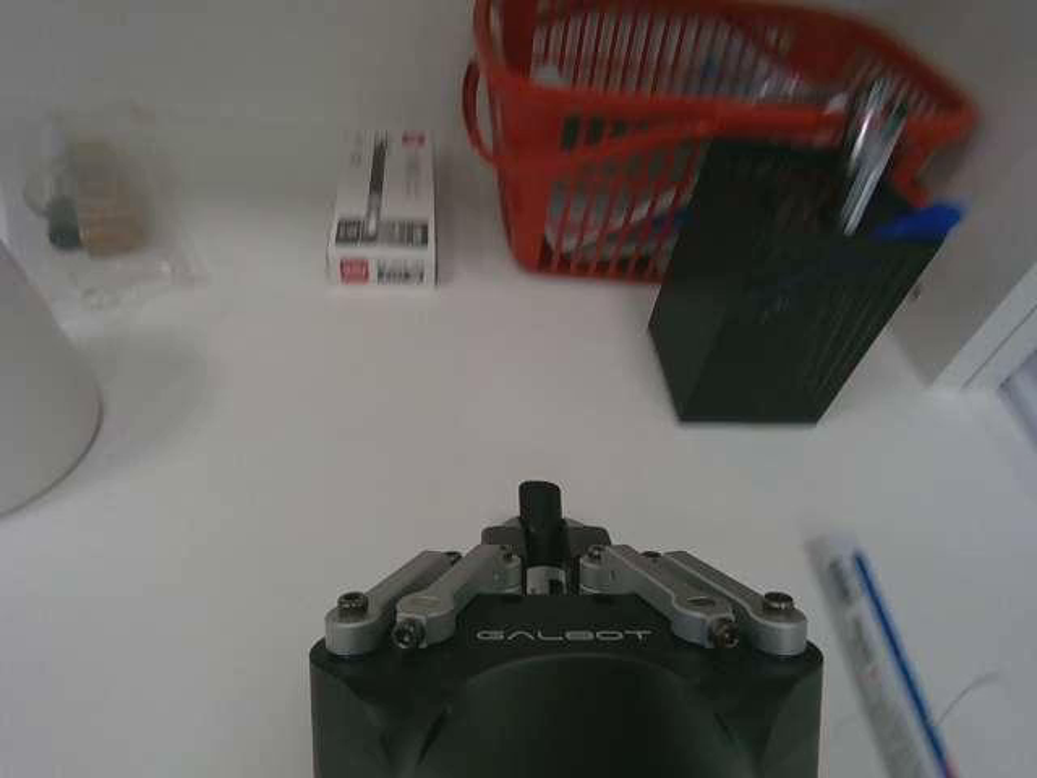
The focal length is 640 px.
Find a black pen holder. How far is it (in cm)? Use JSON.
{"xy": [796, 308], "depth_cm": 25.3}
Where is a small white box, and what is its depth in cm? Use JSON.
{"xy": [383, 211], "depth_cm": 34.9}
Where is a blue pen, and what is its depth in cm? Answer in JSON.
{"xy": [908, 219], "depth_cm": 23.7}
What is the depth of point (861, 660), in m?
0.225
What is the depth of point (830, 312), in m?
0.255
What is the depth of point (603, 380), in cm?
30.5
